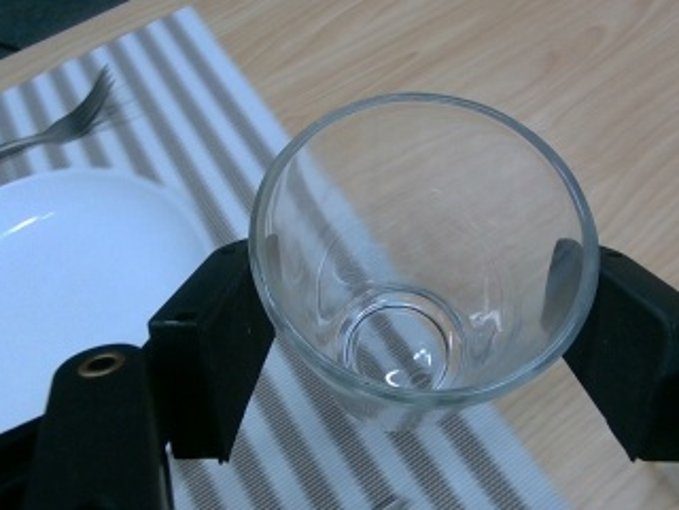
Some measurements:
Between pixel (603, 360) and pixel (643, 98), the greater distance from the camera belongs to pixel (643, 98).
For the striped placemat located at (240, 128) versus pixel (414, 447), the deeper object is the striped placemat located at (240, 128).
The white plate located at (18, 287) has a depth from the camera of 27.1 cm.
